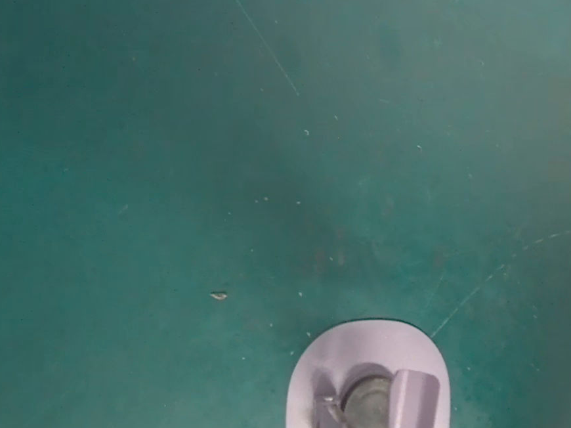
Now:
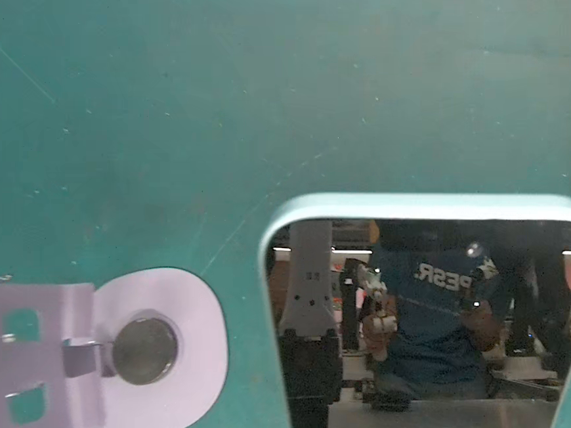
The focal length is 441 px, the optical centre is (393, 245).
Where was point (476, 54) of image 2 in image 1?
out of view
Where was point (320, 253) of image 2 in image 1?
moved
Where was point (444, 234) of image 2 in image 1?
moved
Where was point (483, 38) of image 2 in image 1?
out of view
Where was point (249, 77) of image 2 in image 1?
[503, 131]
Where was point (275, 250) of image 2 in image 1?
moved
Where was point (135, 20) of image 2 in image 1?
[396, 20]
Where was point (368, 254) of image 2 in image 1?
moved
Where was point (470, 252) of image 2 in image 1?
moved
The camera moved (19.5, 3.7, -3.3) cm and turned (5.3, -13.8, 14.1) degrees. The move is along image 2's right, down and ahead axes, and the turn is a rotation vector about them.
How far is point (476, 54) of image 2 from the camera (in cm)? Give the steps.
Match in image 1: out of view, so can't triangulate
Estimated depth ≈ 27.5 cm
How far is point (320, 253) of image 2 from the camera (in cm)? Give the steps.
Match in image 1: it moved, so can't triangulate
Estimated depth ≈ 8.6 cm
